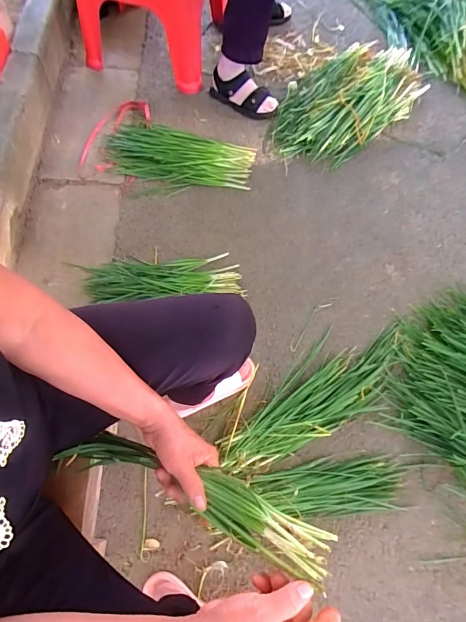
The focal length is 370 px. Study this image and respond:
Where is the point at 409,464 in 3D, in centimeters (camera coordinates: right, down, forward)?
(38.8, 34.2, 82.0)

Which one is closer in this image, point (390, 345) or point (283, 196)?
point (390, 345)

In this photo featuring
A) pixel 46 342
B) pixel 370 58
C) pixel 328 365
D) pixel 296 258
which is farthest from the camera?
pixel 370 58

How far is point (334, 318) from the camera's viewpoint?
96.5 cm

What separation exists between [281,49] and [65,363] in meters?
1.448

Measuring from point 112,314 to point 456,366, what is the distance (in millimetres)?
799

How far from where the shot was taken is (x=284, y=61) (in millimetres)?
1383

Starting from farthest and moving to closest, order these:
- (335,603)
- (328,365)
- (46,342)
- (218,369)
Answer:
(328,365)
(335,603)
(218,369)
(46,342)

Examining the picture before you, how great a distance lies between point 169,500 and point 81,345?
510mm

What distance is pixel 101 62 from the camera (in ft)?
4.378

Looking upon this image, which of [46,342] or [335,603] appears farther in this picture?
[335,603]

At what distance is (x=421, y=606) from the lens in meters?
0.705

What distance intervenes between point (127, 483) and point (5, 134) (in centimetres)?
96.2

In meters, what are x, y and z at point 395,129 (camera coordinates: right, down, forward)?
(0.496, -0.551, 1.248)

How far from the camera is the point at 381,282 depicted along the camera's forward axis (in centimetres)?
102.6

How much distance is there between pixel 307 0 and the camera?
5.167ft

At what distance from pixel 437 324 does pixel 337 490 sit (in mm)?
490

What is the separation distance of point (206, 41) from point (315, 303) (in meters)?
1.074

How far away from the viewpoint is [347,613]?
26.97 inches

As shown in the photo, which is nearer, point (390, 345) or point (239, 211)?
point (390, 345)

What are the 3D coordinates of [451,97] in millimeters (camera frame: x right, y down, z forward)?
(711, -691, 1352)

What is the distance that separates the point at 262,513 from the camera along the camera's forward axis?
1.183 feet

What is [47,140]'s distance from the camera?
116.9 cm
